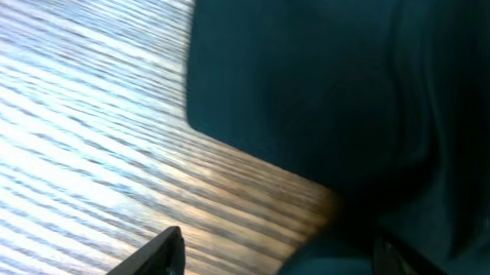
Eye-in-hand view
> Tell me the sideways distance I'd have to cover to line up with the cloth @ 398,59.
3.9 centimetres right
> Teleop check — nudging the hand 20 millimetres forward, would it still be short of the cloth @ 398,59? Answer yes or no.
Yes
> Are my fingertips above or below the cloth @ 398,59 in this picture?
Below
